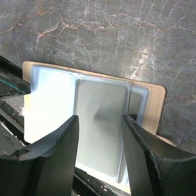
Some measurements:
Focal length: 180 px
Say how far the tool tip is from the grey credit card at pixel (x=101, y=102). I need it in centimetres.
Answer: Around 2.1 cm
